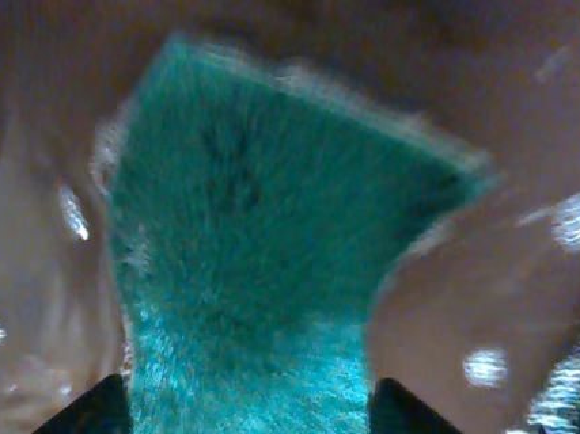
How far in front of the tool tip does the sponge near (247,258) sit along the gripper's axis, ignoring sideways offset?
2.0 cm

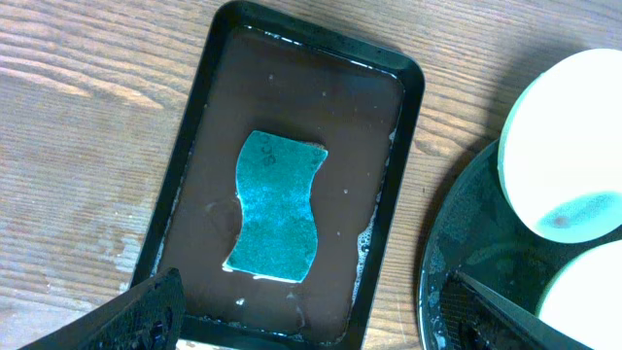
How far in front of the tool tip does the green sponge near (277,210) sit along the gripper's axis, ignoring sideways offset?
16.8 cm

